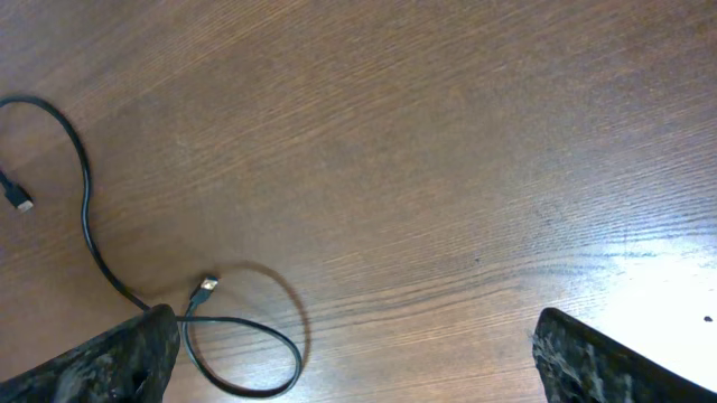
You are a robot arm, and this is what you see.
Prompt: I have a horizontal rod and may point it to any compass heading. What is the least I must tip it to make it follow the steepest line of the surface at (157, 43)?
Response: 0°

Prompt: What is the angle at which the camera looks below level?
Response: 71°

